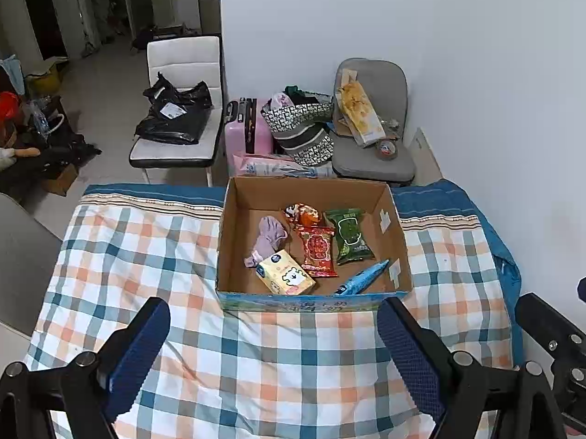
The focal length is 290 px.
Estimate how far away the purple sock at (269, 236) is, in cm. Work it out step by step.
Physical span: about 9.5 cm
Edge pixels: (260, 262), (277, 219)
Span in the image = sqrt((277 - 260)^2 + (262 - 219)^2) = 46 px
Distance from the camera = focal length * physical span / span in the image = 290 * 9.5 / 46 = 59.9 cm
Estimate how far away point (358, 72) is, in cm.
117.7
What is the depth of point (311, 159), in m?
1.252
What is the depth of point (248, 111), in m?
1.282
